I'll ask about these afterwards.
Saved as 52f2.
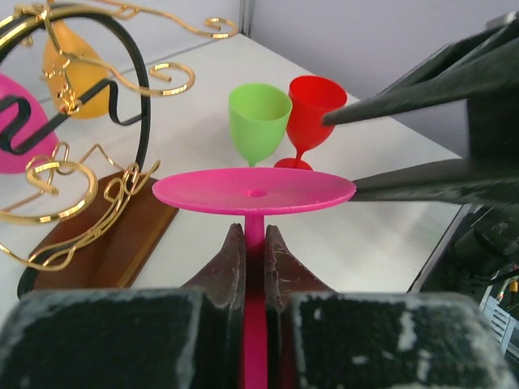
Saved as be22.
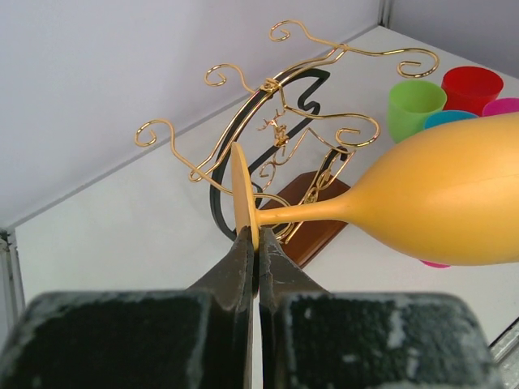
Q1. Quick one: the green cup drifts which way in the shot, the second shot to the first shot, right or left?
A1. Left.

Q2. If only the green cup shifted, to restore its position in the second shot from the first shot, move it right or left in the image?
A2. Right.

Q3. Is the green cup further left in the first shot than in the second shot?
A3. Yes.

